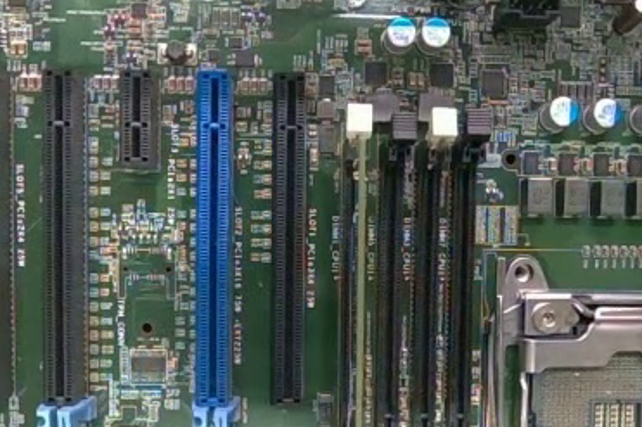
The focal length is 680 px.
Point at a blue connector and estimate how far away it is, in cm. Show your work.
Position in the image: (213, 405)
Edges: (214, 71), (214, 424)
Apparent size = 424 − 71 = 353 px
Actual size ≈ 9.7 cm
Distance from the camera = focal length × actual size / apparent size = 680 × 9.7 / 353 = 18.7 cm
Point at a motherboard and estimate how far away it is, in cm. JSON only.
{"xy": [179, 220], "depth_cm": 19.2}
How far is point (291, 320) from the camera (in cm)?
19.3
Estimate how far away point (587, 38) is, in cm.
19.5
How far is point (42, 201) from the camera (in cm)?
19.0
